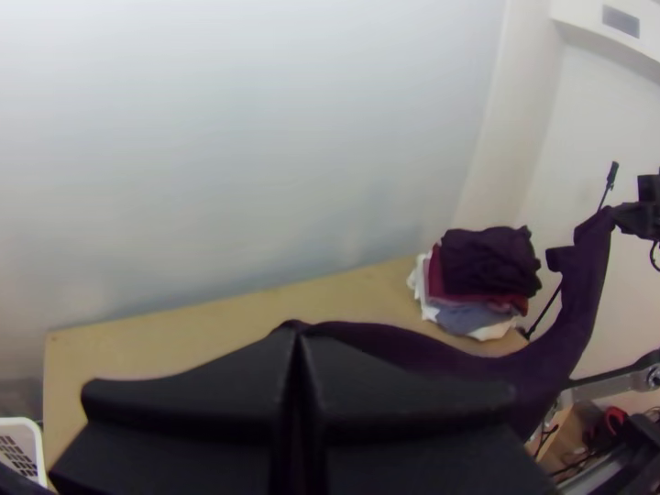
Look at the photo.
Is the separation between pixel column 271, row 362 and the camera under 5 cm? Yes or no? no
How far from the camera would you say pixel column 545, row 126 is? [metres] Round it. Roughly 1.33 m.
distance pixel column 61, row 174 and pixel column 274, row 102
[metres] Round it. About 0.46 m, straight-line.
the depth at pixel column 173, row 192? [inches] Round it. 23 in or so.
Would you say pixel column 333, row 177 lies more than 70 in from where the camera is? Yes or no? no
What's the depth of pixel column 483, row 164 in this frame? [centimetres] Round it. Depth: 124 cm.
